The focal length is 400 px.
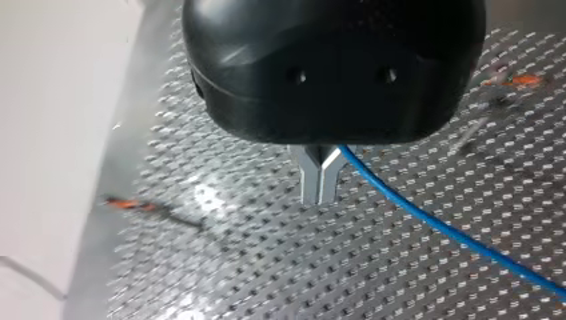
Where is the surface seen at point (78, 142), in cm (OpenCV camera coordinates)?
(-26.6, -3.9, 51.6)

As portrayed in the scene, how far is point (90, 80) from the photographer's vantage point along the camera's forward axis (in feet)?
1.772

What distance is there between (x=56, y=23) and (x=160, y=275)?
0.390m

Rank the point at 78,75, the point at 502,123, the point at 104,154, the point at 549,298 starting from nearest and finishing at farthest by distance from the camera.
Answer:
the point at 549,298, the point at 502,123, the point at 104,154, the point at 78,75

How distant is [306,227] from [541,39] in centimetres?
34.0

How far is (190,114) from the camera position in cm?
49.7

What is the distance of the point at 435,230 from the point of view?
42.9 cm

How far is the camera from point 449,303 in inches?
16.26

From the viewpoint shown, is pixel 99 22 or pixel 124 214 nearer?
pixel 124 214

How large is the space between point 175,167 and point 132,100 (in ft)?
0.359

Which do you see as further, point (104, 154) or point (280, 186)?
point (104, 154)

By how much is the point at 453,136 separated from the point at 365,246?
0.157m

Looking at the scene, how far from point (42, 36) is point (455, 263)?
60.8 centimetres

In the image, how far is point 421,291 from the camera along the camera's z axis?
420mm

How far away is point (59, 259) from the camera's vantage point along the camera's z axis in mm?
482

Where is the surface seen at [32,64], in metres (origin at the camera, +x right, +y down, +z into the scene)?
(-0.349, -0.148, 0.556)

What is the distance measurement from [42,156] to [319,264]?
0.376 metres

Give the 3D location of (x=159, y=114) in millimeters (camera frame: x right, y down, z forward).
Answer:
(-158, -73, 503)

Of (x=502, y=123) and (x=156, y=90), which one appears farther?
(x=156, y=90)

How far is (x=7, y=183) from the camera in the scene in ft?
1.689

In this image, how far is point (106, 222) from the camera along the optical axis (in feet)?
1.559

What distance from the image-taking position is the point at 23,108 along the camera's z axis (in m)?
0.540

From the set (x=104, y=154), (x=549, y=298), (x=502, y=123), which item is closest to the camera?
(x=549, y=298)
